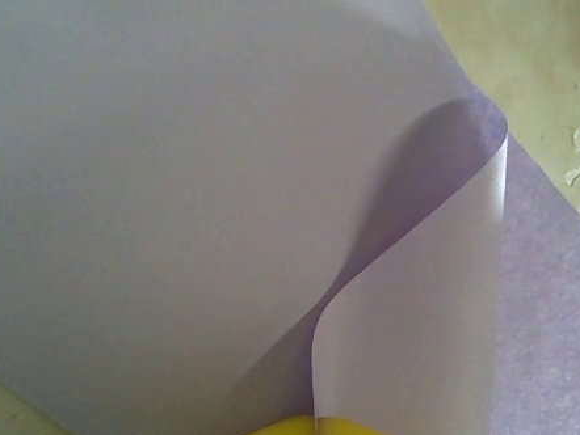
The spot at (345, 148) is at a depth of 0.096 metres.
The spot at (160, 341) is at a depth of 0.078 metres.
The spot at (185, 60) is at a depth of 0.080 metres.
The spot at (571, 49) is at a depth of 0.136 metres.
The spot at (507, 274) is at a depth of 0.120 metres.
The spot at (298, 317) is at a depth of 0.091 metres.
